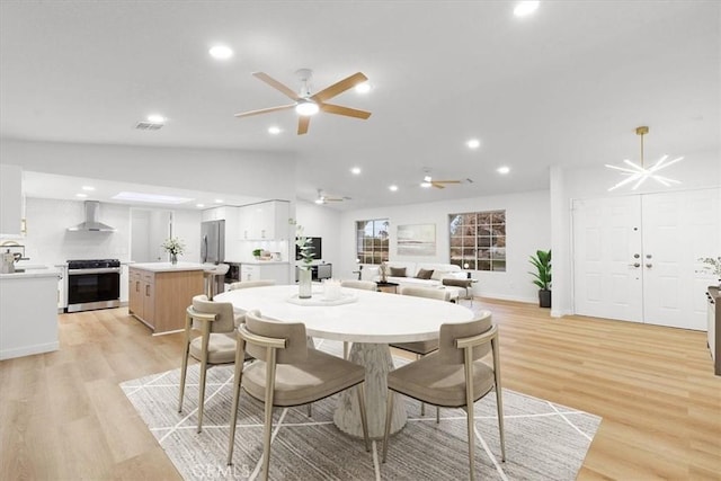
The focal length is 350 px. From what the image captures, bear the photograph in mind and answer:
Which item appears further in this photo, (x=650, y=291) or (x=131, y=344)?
(x=650, y=291)

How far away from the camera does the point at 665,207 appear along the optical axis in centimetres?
528

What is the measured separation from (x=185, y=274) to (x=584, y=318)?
6.38m

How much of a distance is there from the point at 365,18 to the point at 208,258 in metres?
6.90

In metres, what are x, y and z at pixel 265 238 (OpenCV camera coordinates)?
(-1.74, -0.04, 6.37)

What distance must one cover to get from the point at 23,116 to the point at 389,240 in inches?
318

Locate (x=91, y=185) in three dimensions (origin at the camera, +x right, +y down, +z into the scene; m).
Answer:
(-3.79, -0.78, 4.91)

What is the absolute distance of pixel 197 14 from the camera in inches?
82.8

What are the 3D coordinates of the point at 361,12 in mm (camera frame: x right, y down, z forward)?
(4, -1422, 2176)

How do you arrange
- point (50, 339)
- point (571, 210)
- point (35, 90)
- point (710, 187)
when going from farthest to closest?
point (571, 210)
point (710, 187)
point (50, 339)
point (35, 90)

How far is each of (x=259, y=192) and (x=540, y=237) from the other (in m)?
5.79

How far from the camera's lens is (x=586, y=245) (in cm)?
600

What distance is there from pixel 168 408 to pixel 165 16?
8.69 ft

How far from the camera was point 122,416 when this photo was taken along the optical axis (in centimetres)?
246

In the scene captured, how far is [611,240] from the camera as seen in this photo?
575 cm

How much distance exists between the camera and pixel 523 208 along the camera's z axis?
7660 mm

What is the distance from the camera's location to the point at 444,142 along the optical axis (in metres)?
5.25

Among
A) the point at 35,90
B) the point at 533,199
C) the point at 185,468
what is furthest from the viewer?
the point at 533,199

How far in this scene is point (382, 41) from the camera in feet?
8.21

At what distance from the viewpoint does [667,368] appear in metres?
3.47

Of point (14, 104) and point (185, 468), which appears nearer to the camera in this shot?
point (185, 468)

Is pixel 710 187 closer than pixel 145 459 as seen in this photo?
No

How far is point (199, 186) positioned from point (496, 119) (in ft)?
14.1
